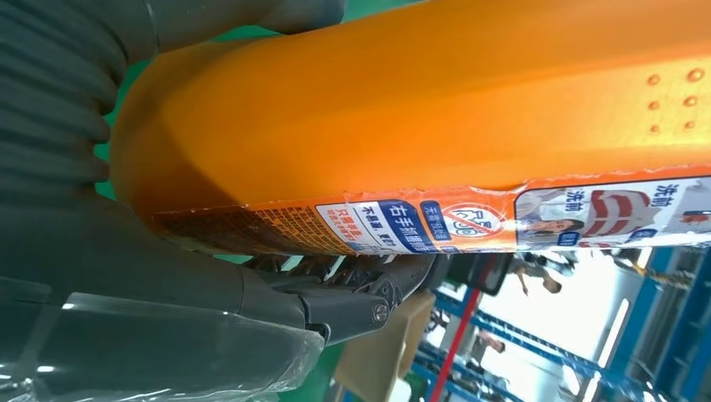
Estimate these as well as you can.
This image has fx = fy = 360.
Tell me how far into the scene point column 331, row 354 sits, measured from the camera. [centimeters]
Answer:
about 71.7cm
